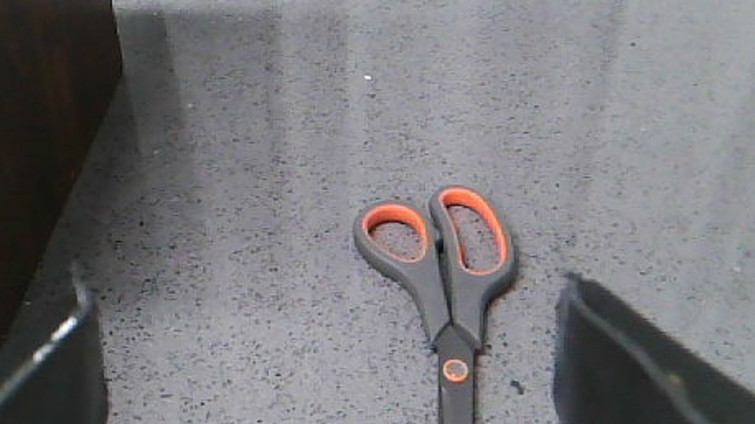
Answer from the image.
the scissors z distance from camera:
36.8 cm
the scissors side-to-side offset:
Right by 5.9 cm
